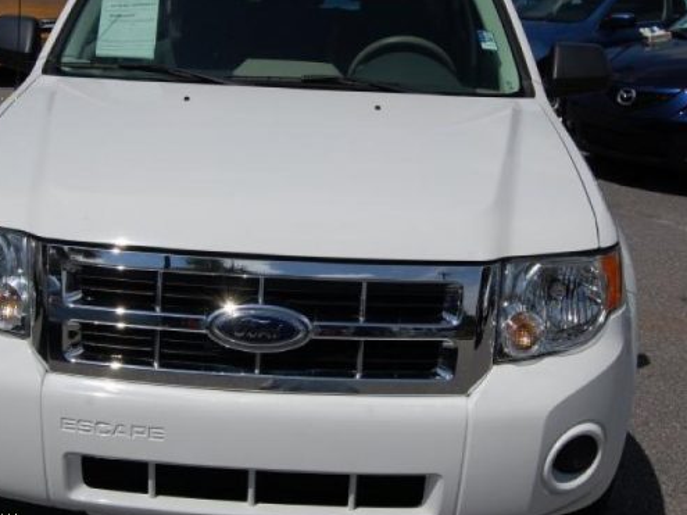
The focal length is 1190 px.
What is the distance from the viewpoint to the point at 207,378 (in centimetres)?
273

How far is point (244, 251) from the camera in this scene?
2717 mm

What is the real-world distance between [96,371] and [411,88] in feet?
5.69

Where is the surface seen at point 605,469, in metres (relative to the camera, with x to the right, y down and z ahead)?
(0.64, 0.52, 2.98)

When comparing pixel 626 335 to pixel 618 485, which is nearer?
pixel 626 335

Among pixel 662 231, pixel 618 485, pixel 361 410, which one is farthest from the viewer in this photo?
pixel 662 231

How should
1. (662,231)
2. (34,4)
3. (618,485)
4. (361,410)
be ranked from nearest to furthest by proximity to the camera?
(361,410) < (618,485) < (662,231) < (34,4)

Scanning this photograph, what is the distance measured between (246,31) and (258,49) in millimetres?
102

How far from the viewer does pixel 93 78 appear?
3954 mm

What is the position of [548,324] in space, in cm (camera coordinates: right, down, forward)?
(49, 16, 289)

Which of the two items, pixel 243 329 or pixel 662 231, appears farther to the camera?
pixel 662 231

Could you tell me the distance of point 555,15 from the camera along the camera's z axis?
12.3 m

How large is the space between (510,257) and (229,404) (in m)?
0.75

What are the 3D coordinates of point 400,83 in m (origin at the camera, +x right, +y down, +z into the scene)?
(0.19, -0.59, 4.08)

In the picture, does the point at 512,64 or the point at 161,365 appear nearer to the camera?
the point at 161,365

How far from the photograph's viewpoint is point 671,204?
8.44 m

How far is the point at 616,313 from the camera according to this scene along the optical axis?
3.01 m

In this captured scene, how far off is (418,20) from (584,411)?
198 cm

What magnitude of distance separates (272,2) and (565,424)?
214cm

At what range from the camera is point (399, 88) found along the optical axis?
4.01 meters

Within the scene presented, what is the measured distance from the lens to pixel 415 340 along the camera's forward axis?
278cm

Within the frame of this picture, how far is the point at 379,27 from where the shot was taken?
14.2 ft
